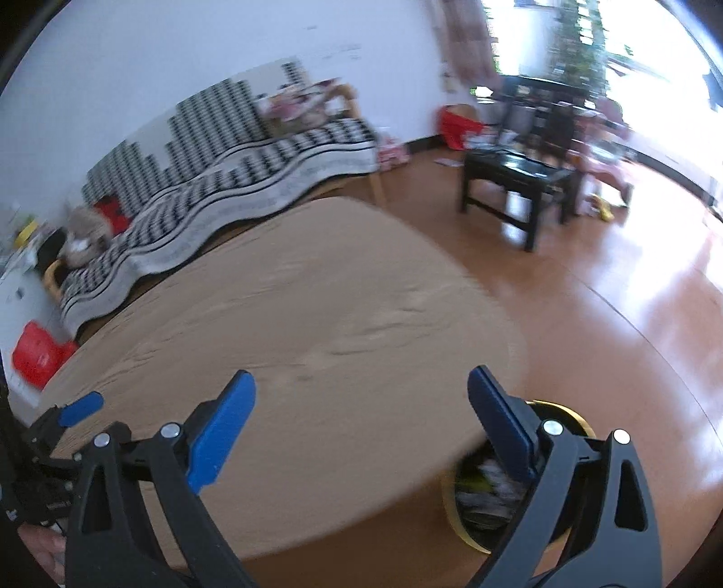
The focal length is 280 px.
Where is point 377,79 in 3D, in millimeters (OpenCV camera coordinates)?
(102, -1455, 1444)

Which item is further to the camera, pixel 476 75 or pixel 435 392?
pixel 476 75

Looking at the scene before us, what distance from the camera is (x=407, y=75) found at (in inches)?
58.60

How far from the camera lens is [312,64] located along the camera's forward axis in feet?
4.012

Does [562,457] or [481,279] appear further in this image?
[481,279]

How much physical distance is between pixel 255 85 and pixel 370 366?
5.075ft

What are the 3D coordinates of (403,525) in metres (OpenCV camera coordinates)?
(0.088, 0.494, 0.443)

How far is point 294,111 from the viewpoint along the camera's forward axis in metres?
0.911

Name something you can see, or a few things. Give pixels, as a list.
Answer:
- bin (565, 419)

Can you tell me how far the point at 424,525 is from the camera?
43.1 cm

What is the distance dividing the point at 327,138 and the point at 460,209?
0.670 metres

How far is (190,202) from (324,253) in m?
0.774

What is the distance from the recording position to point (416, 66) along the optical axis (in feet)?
4.794

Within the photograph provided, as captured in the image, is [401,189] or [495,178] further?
[401,189]

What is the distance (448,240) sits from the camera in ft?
3.503

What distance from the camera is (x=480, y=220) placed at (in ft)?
3.684

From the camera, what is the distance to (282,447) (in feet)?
0.698

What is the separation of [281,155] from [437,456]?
1008 mm
